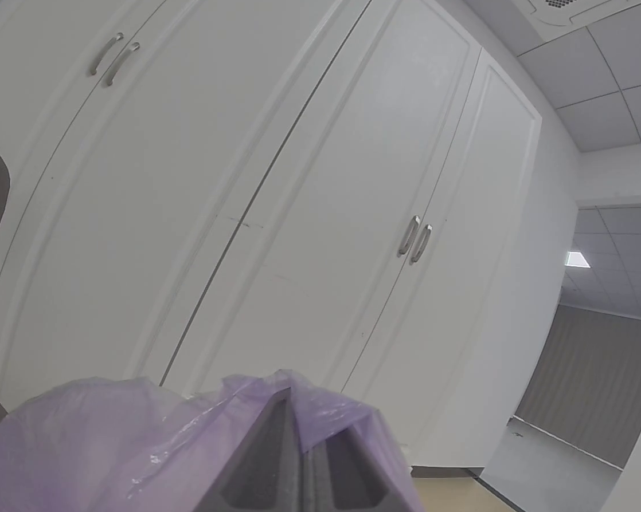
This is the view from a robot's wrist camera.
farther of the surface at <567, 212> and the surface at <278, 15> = The surface at <567, 212>.
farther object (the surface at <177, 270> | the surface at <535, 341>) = The surface at <535, 341>.
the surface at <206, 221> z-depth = 55 cm.
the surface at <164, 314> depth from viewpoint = 53 cm.
